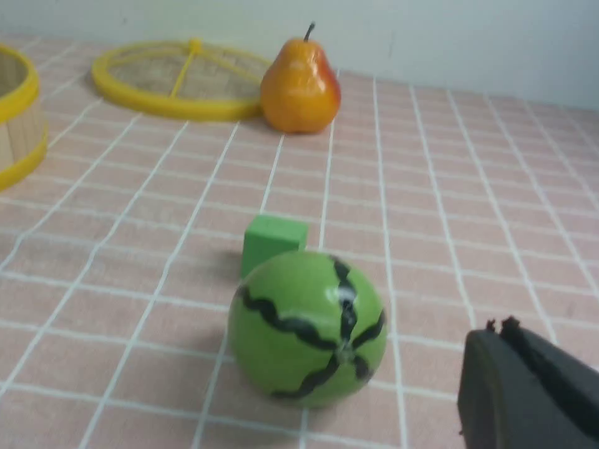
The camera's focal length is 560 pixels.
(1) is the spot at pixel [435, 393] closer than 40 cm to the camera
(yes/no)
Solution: Yes.
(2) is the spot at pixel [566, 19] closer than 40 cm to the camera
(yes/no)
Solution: No.
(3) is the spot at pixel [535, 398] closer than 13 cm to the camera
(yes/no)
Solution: Yes.
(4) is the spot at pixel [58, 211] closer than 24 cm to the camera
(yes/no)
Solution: No.
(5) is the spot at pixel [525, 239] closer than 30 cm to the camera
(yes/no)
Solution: No.
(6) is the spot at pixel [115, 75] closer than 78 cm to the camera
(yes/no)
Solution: Yes.
